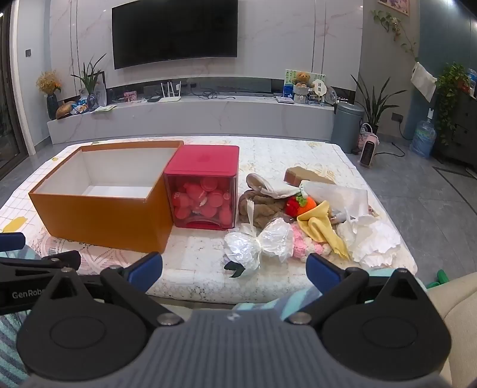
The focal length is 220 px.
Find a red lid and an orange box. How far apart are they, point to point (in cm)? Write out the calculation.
Red lid: pixel (193, 159), depth ≈ 37.8 cm
Orange box: pixel (86, 184), depth ≈ 53.3 cm
Gap in the image plane ≈ 35.3 cm
Depth gap = 53.3 − 37.8 = 15.5 cm
Total distance = √(gap in the image plane² + depth gap²) = √(35.3² + 15.5²) = 38.6 cm
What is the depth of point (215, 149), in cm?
41.5
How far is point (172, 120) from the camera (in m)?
1.941
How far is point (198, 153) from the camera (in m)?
0.396
